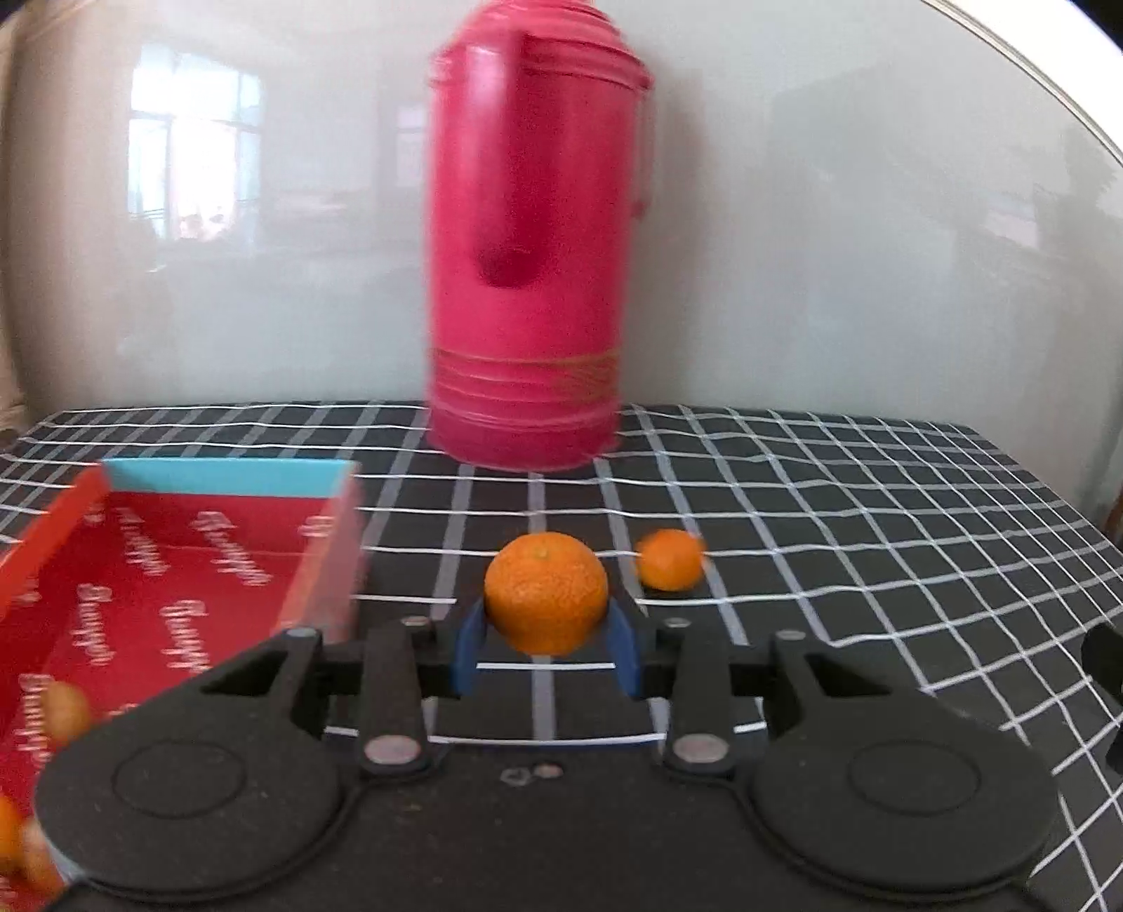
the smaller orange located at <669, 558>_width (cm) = 3.3
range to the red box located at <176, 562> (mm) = 231
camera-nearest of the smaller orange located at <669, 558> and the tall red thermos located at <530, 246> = smaller orange
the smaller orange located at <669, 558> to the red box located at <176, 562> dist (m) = 0.261
